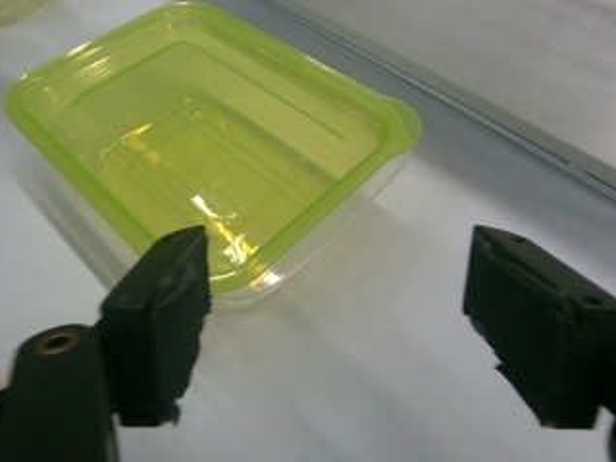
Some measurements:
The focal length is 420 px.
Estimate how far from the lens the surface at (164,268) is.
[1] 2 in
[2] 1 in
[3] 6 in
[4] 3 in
4

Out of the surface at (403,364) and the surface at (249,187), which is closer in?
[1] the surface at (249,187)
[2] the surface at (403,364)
2

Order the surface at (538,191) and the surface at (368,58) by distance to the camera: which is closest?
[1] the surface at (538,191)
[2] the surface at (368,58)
1

